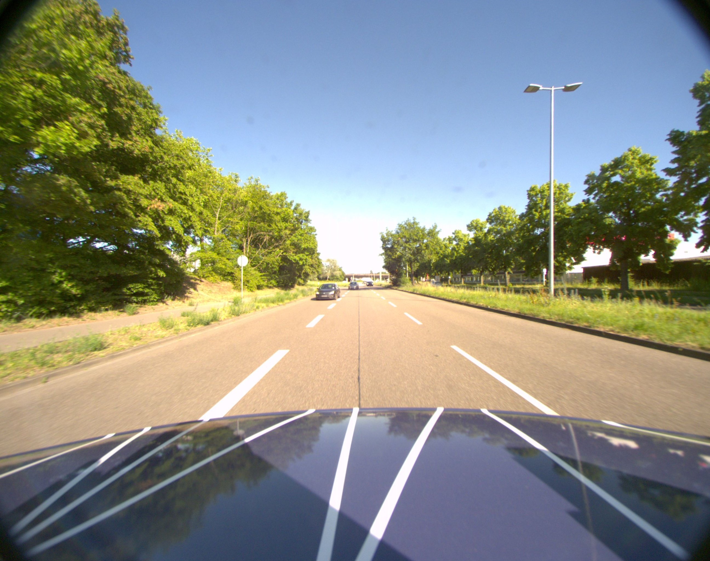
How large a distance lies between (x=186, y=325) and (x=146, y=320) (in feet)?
11.0

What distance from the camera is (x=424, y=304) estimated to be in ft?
55.2

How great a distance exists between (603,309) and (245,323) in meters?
13.8

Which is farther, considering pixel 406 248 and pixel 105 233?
pixel 406 248

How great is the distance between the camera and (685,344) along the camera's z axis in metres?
5.10

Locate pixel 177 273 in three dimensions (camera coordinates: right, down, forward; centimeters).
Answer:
(-1012, -54, 1407)

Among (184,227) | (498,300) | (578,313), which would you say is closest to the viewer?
(578,313)

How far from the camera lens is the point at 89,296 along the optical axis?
30.9 ft

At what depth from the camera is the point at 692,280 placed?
2682 centimetres

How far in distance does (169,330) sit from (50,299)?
4.06 m

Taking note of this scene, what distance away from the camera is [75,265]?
27.6 ft

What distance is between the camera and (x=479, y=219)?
56514 mm

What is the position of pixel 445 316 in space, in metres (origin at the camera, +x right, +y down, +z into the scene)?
(4.03, 1.51, 11.25)

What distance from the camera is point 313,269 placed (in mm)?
45624

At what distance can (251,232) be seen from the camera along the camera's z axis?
86.2ft

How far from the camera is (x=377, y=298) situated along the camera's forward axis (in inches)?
897

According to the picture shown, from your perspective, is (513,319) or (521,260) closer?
(513,319)

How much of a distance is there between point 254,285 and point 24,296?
17.4 metres

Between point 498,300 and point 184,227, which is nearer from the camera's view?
point 184,227

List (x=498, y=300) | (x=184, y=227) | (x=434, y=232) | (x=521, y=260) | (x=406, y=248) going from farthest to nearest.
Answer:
1. (x=521, y=260)
2. (x=434, y=232)
3. (x=406, y=248)
4. (x=498, y=300)
5. (x=184, y=227)

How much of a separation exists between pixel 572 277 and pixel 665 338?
4734cm

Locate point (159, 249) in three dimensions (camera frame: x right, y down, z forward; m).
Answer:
(-8.62, -1.46, 10.92)

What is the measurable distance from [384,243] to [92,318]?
33307 mm
